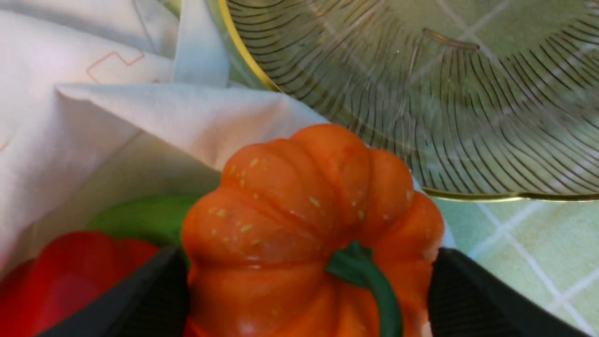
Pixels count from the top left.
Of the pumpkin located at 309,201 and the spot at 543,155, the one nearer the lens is the pumpkin located at 309,201.
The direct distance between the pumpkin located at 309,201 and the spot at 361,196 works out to 1.6 centimeters.
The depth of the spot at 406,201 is 12.1 centimeters.
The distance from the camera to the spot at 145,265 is 10.2 centimeters.
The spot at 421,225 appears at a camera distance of 12.1 centimeters.
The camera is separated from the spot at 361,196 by 11.2 centimeters.
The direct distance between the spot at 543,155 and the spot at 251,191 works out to 15.1 centimeters.
